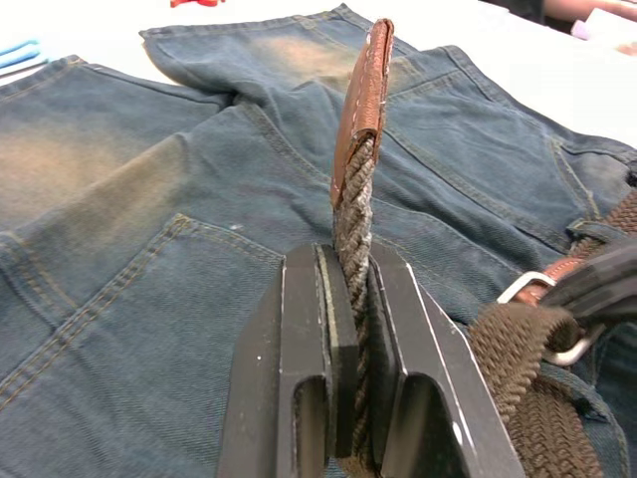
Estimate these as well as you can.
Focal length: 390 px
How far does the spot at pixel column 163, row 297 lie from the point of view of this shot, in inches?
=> The spot at pixel column 163, row 297 sits about 8.5 inches away.
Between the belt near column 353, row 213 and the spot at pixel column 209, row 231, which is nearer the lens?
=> The belt near column 353, row 213 is nearer the lens.
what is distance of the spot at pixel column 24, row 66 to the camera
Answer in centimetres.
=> I'd estimate 35.3 centimetres.
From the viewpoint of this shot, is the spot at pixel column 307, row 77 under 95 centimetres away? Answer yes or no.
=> Yes.
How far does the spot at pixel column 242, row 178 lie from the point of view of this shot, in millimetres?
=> I'd say 286 millimetres.
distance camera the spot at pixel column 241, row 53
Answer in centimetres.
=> Somewhere near 41.3 centimetres.
